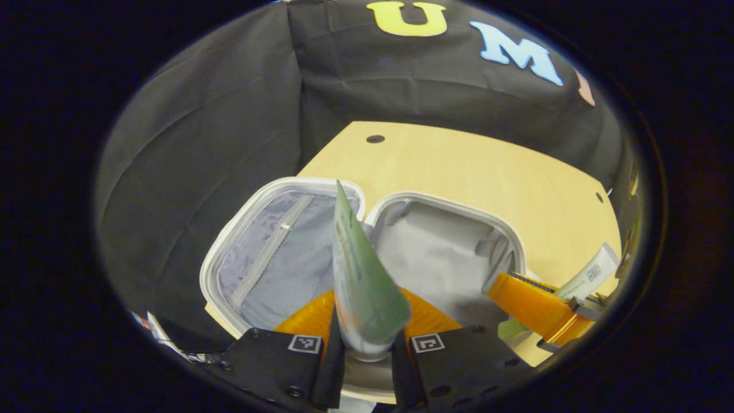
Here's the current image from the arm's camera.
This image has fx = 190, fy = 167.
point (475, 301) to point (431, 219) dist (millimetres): 171
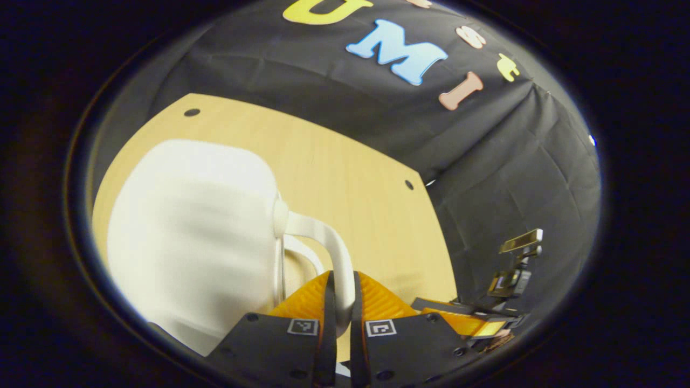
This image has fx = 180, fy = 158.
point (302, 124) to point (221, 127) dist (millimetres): 314
